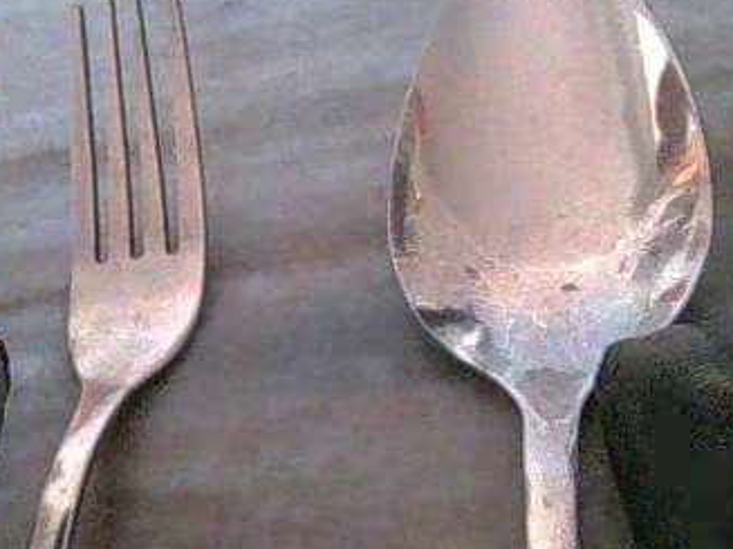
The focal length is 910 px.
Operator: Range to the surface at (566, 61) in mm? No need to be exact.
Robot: 125 mm
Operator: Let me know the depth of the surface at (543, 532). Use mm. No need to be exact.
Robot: 93 mm
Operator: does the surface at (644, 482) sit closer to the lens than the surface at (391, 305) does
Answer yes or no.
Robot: Yes
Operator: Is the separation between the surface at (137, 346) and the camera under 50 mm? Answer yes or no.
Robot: No
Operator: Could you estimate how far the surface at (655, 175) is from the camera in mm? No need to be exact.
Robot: 115 mm
